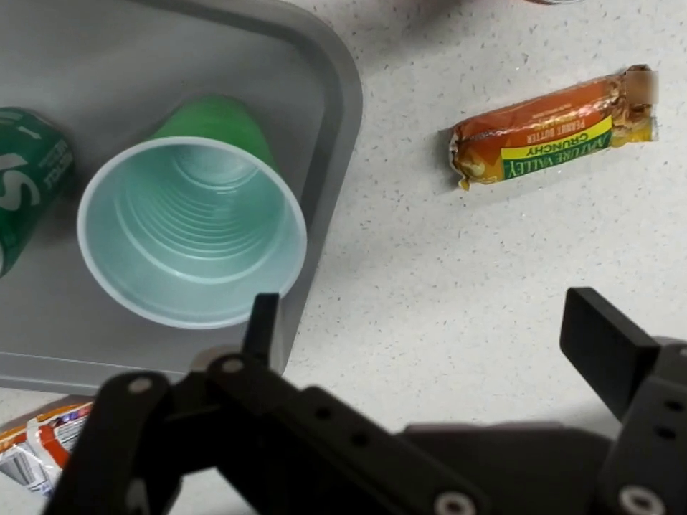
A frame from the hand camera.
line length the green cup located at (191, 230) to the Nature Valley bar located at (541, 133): 21 cm
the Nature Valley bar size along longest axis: 13 cm
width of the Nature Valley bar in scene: 4 cm
